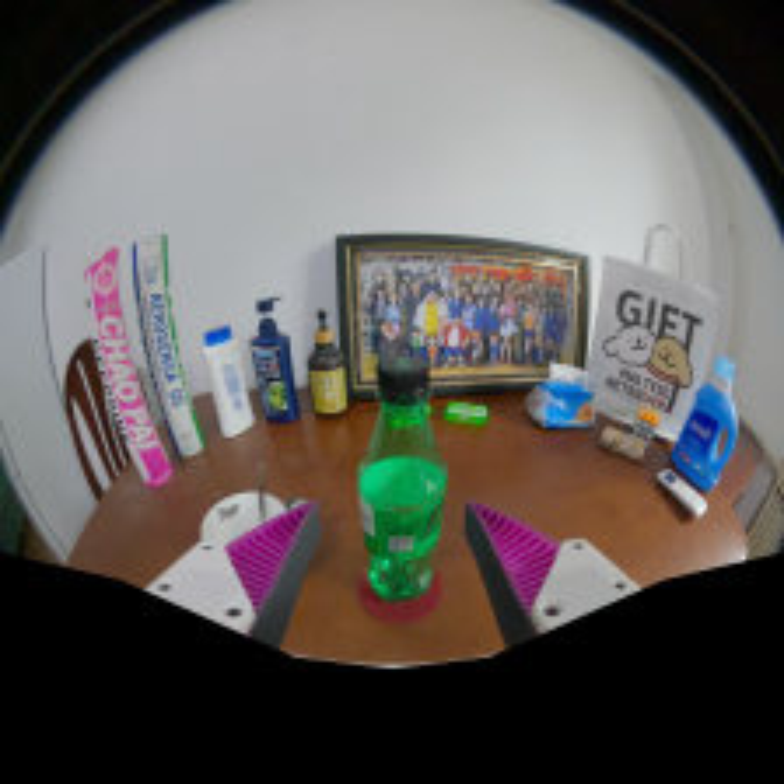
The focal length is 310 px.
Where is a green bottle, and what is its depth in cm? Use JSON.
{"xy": [400, 474], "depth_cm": 18.4}
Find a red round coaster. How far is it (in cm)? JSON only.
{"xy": [407, 610], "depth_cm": 25.2}
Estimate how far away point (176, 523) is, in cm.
33.0
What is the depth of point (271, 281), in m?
0.634
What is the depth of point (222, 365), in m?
0.489
